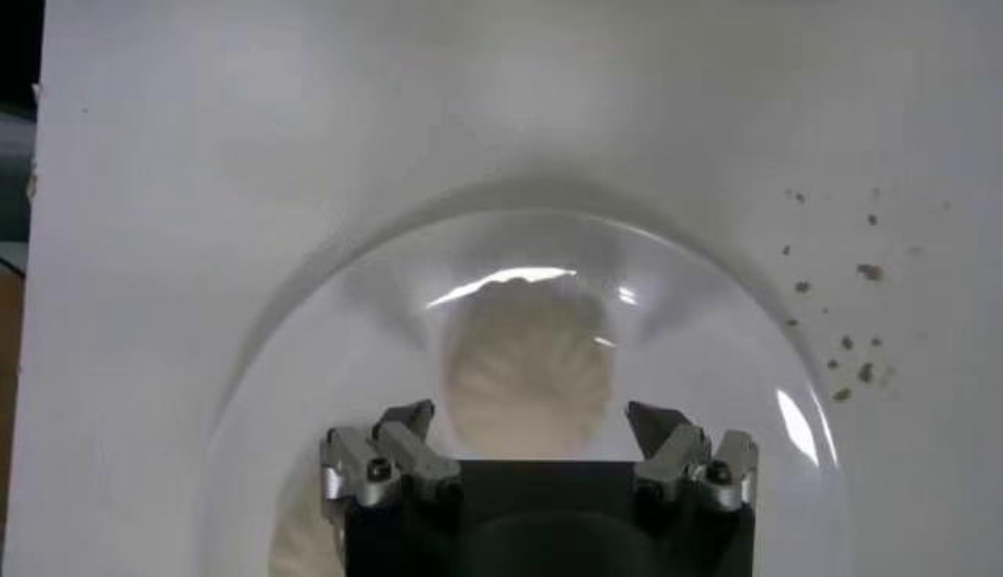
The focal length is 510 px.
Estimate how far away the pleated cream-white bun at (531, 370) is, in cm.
25.8
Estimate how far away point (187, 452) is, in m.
0.249
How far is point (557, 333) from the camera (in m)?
0.258
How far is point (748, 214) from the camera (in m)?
0.270
